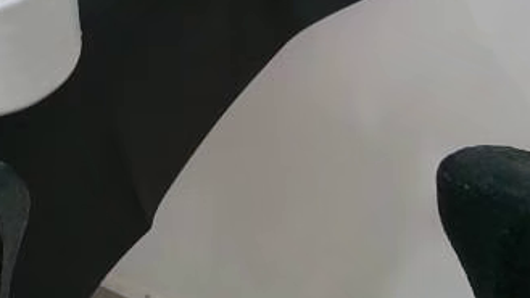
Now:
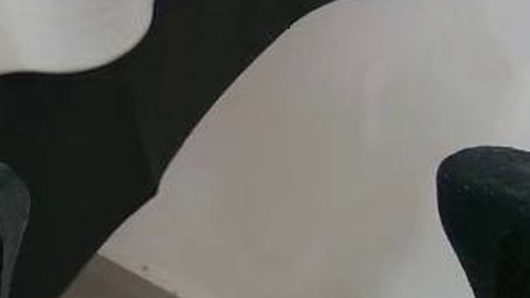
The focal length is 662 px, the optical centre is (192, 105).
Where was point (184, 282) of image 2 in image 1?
out of view
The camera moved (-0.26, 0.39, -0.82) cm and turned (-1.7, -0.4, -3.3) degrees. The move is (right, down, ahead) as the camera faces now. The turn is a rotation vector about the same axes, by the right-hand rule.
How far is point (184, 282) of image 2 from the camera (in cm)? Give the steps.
In image 1: out of view, so can't triangulate
Depth ≈ 90.0 cm
